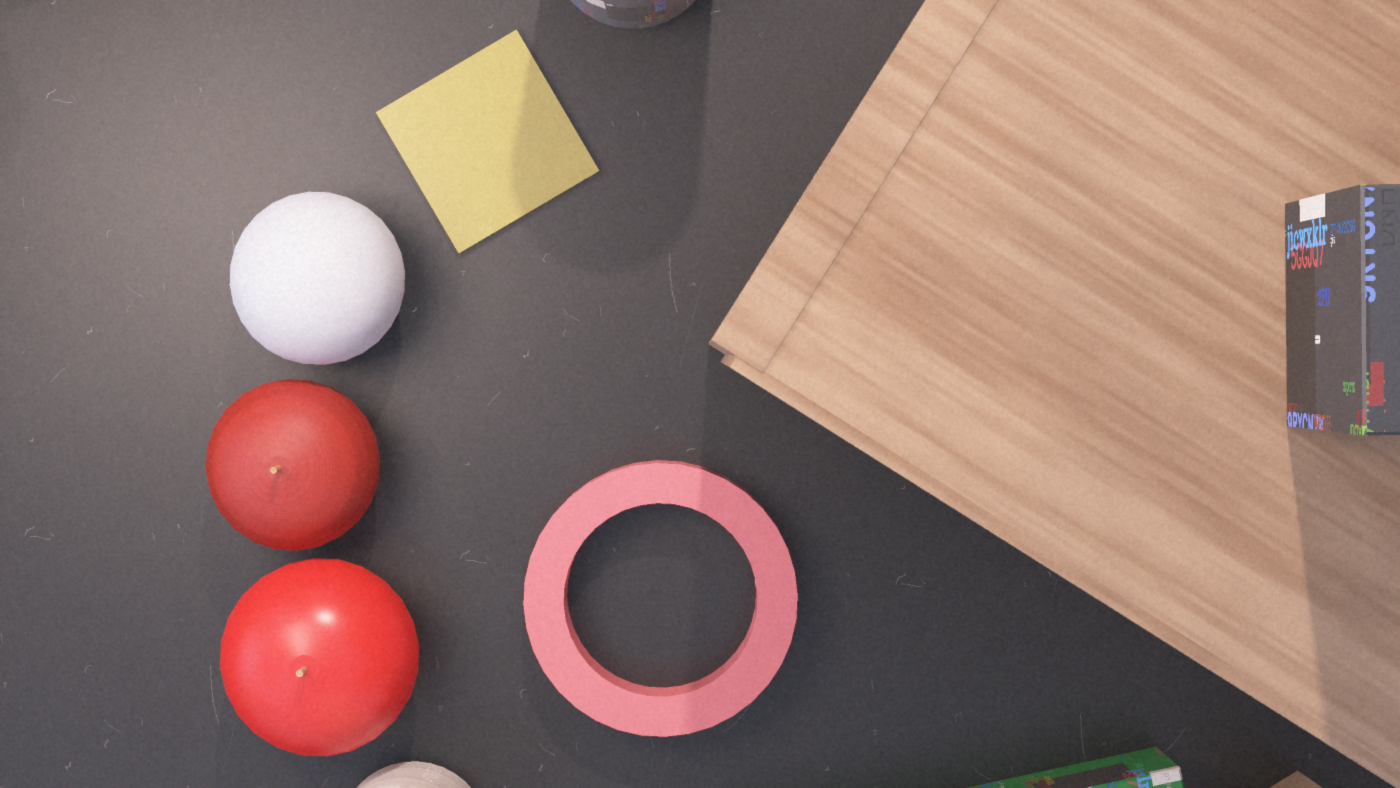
| point (x=1127, y=753) depth (from camera) | 907 millimetres |
| direct distance the tile at (x=487, y=141)–the ball at (x=317, y=278) | 102 millimetres |
| the ball at (x=317, y=278) z-depth | 839 millimetres |
| depth reading for the tile at (x=487, y=141) | 901 millimetres |
